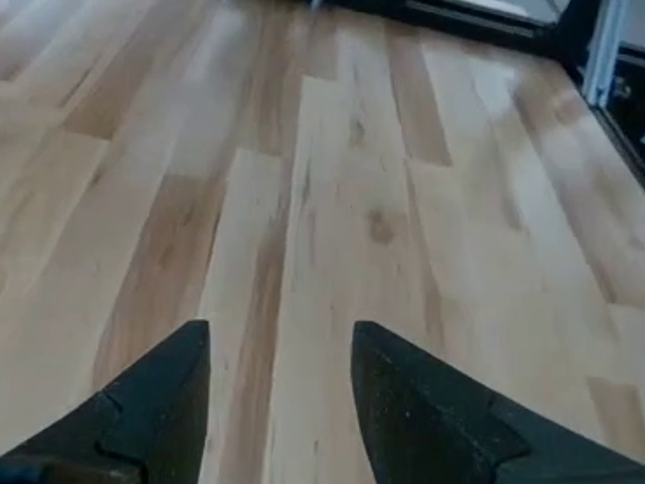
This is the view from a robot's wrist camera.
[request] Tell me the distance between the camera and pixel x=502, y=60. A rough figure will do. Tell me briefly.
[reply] 71cm, roughly.
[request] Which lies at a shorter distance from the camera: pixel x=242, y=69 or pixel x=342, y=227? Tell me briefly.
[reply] pixel x=342, y=227
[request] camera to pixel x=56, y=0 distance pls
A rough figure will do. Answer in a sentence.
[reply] It's about 52cm away.
